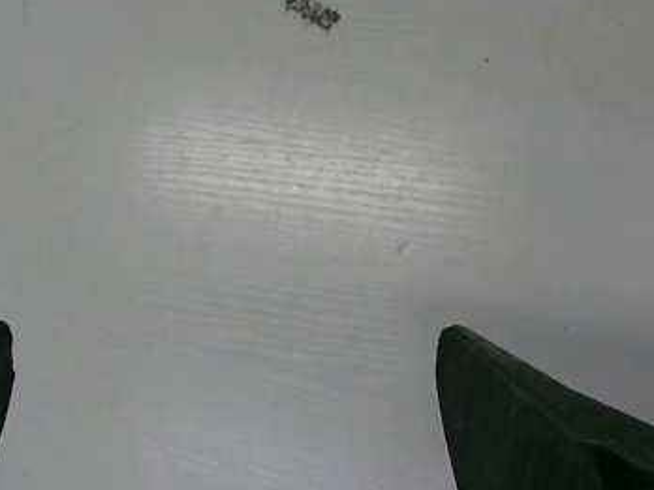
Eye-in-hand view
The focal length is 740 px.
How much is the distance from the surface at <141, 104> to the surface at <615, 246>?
24.0 centimetres.

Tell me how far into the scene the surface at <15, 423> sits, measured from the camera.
41.9 centimetres.

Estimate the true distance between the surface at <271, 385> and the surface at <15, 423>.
16.8 centimetres.

